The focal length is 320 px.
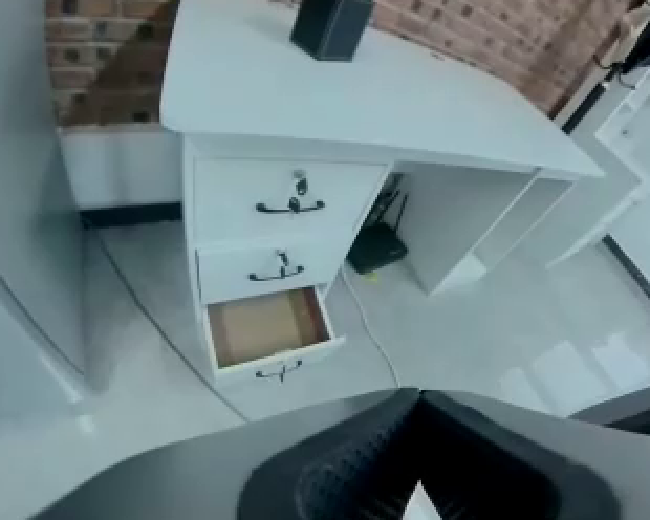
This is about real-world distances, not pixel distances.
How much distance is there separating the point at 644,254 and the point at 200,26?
3120 millimetres

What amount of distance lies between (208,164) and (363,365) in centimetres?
77.1

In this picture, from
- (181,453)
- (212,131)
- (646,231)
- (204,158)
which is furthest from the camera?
(646,231)

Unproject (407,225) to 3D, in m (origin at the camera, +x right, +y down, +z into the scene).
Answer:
(0.333, -0.141, 1.254)

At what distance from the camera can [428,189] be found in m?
1.117

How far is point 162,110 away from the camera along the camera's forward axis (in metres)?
0.297

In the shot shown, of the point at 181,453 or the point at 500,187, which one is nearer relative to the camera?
the point at 181,453

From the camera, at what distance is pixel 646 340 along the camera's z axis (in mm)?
1441

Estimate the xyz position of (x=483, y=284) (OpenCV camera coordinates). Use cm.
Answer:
(72.5, 12.3, 134.3)

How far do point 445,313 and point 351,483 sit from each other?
121.5cm

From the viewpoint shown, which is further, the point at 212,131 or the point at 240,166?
the point at 240,166

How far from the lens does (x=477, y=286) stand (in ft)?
4.350

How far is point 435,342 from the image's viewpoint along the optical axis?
3.577ft

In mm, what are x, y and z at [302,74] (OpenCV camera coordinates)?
(-44, -274, 437)

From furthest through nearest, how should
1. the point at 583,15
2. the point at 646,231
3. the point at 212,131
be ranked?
the point at 646,231 → the point at 583,15 → the point at 212,131

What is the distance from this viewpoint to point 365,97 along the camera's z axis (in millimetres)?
455

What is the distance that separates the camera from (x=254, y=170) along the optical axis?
44.6 centimetres

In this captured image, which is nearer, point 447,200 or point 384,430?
point 384,430

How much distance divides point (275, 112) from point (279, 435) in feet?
1.162

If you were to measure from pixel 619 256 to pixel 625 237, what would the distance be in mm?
180

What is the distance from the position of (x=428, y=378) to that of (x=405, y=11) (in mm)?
1185

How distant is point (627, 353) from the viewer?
1.324m

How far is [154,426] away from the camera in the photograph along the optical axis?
0.739m
